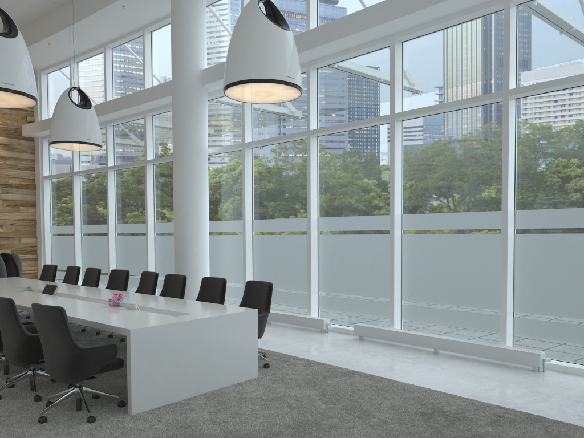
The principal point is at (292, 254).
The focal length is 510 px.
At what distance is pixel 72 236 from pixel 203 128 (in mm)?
6385

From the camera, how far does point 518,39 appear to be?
595cm

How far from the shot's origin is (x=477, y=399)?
4.66 m

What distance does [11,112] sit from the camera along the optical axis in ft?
45.4

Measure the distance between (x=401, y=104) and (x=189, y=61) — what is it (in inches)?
167

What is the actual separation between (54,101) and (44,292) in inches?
350

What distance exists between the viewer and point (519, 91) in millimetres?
5799

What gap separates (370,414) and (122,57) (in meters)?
10.9

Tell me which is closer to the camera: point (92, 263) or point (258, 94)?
point (258, 94)

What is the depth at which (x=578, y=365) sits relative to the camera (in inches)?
217

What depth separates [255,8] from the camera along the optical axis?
5.33 metres

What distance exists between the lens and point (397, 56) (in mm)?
7025

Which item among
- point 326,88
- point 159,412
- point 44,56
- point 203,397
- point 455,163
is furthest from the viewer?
point 44,56

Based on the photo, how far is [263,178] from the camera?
9.14 m

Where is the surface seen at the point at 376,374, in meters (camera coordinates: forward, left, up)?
(5.48, -0.91, -1.31)

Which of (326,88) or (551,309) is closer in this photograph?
(551,309)

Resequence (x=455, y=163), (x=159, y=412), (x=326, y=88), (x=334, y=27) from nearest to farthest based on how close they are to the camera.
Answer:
(x=159, y=412)
(x=455, y=163)
(x=334, y=27)
(x=326, y=88)

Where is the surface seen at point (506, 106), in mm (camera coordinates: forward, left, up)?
(5908, -2508, 1719)

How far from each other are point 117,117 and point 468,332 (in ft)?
30.5

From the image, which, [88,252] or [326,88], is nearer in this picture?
[326,88]

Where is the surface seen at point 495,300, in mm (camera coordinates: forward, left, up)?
(6247, -2511, -578)

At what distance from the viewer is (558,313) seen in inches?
225

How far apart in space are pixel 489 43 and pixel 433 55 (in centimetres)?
76
